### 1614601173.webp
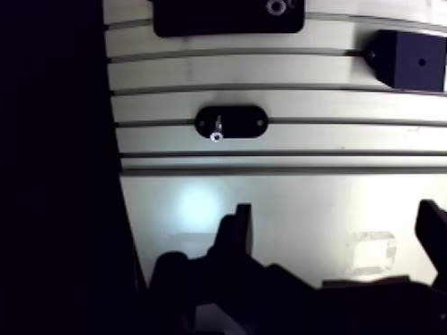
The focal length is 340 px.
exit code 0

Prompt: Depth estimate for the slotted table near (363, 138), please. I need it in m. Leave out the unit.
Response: 0.502

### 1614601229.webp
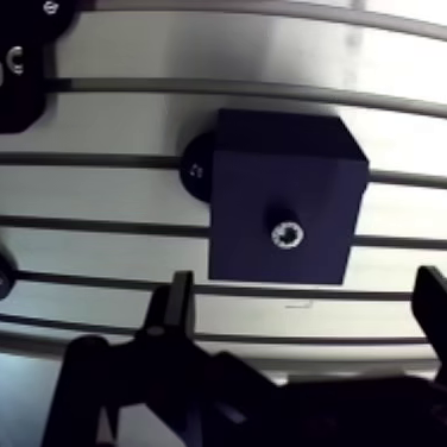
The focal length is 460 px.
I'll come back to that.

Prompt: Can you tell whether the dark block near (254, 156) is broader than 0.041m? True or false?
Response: true

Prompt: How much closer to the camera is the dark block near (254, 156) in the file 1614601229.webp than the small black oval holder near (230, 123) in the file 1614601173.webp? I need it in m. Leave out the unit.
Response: 0.259

